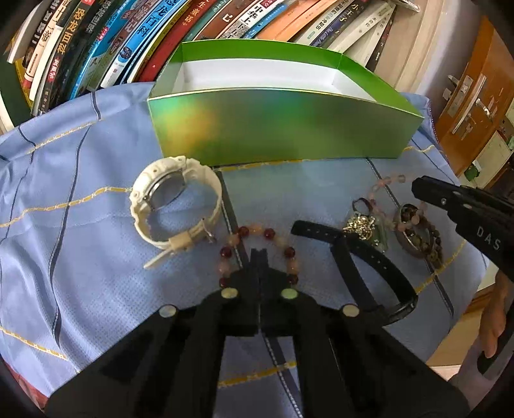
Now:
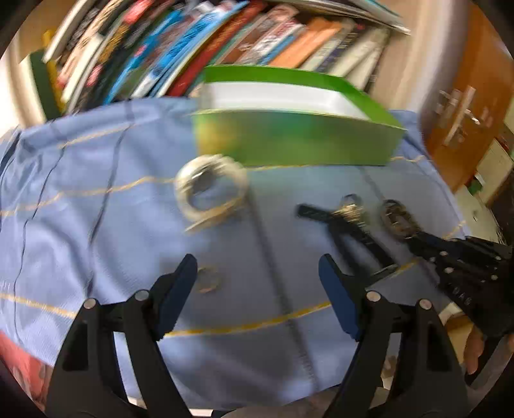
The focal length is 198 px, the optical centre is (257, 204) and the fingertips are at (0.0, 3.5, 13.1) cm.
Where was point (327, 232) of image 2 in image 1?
[331, 257]
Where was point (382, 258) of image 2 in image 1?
[398, 287]
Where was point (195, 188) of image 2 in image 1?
[153, 204]
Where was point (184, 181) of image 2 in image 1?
[140, 196]
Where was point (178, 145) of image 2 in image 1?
[145, 140]
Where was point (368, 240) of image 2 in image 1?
[382, 265]
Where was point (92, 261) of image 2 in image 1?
[54, 294]
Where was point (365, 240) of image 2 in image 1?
[379, 265]
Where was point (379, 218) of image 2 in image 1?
[394, 230]
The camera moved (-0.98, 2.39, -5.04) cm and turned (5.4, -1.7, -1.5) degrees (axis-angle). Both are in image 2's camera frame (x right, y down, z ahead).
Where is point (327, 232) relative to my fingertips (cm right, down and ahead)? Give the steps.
In image 1: (331, 257)
Lens distortion: small
With the camera's turn undone = (331, 257) rotated by (-5.4, 1.7, 1.5) degrees = (338, 280)
Shift in y = 280 - 232 = 48 px
Pixels from centre = 280 - 204 = 76 px
Depth = (focal length * move down - pixels from centre * move ahead) / shift = (198 * 2.39 - 76 * (-5.04)) / 48 = (473.22 - (-383.04)) / 48 = 856.26 / 48 = 17.8 cm
Right of the camera: about 6.7 cm
Down from the camera: about 2.7 cm
Offset = (right, down, depth) - fingertips = (6.7, 2.7, 17.8) - (0.0, 3.5, 13.1) = (6.7, -0.8, 4.7) cm
Would closing now pinch that exact spot? no
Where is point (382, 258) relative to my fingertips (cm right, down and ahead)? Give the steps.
In image 1: (398, 287)
Lens distortion: too large to triangulate
Depth by eye: about 15.1 cm
Right of the camera: about 11.5 cm
Down from the camera: about 4.9 cm
Offset = (right, down, depth) - fingertips = (11.5, 4.9, 15.1) - (0.0, 3.5, 13.1) = (11.5, 1.4, 2.0) cm
Would closing now pinch that exact spot? no
